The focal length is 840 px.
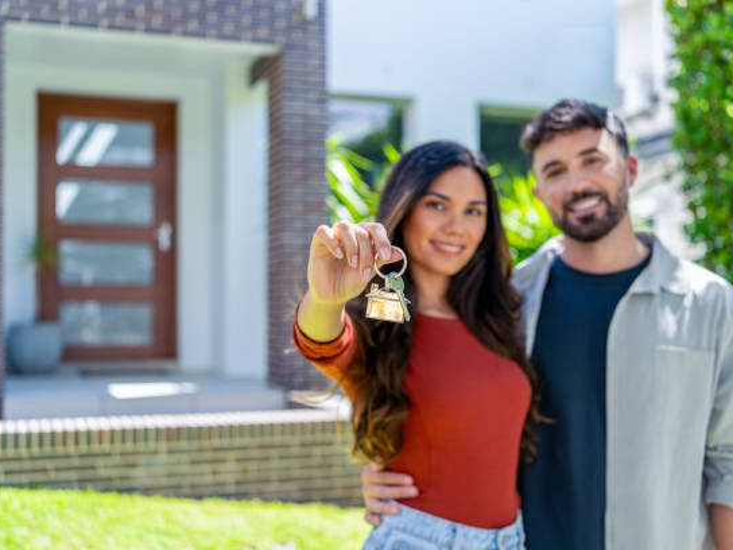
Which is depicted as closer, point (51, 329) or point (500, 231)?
point (500, 231)

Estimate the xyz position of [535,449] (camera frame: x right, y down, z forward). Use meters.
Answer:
(0.43, 0.44, 2.12)

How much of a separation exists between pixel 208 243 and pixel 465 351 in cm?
539

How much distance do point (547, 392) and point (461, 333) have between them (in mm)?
277

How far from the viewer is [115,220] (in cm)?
712

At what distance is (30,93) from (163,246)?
5.25 feet

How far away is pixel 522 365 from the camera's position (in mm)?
2089

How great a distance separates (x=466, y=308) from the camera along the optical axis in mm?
2134

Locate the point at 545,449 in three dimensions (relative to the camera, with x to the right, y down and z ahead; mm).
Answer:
(456, 446, 2146)

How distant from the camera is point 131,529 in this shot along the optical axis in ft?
11.4

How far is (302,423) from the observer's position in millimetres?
4386

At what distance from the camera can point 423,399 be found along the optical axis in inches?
76.6

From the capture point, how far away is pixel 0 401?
4.75m

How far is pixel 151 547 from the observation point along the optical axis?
10.8 feet

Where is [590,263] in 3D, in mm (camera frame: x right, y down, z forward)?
(593, -30, 2216)

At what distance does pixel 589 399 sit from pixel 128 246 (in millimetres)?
5714

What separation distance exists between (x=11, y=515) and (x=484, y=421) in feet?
7.59

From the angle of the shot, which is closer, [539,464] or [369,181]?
[539,464]

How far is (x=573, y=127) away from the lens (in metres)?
2.16

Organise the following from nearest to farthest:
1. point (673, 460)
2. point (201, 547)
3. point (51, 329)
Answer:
point (673, 460) < point (201, 547) < point (51, 329)

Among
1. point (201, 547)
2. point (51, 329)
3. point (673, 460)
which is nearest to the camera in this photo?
point (673, 460)

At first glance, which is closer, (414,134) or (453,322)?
(453,322)

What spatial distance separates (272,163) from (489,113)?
8.35ft
